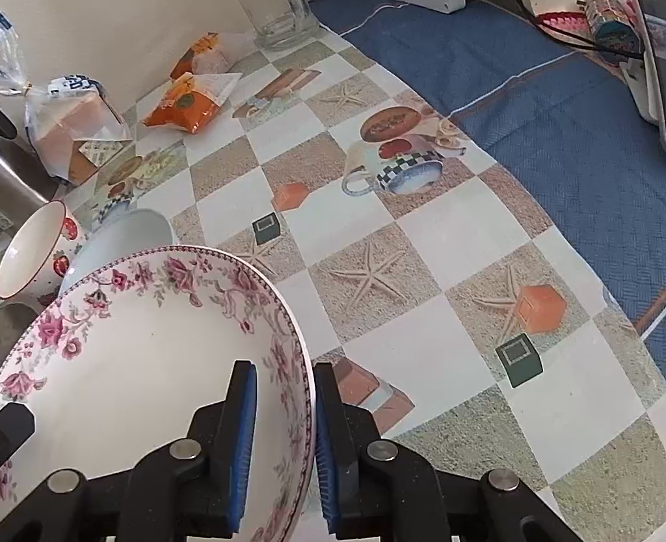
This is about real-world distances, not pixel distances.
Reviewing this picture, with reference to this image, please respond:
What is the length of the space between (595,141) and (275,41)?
0.397 meters

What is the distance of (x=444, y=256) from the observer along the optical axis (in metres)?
0.239

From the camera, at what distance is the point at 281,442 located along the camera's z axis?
12.2cm

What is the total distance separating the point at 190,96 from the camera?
1.271ft

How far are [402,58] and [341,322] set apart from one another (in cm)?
28.1

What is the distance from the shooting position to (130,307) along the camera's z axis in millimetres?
181

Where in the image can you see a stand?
(639, 93)

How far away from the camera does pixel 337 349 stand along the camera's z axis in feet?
0.755

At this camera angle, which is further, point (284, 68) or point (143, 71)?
point (143, 71)

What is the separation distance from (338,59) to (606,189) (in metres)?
0.306

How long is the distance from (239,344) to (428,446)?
110mm

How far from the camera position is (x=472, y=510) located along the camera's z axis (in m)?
0.067

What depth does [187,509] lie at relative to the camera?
6.2cm

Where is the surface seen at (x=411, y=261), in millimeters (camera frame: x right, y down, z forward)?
(48, -6, 244)

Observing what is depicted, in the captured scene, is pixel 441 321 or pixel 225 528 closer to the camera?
pixel 225 528

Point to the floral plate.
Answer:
[140, 363]

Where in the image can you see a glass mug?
(274, 1)

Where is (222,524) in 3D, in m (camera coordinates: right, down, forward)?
(-0.019, 0.047, 0.061)

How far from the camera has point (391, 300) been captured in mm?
235

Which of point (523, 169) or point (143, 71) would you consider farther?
point (143, 71)
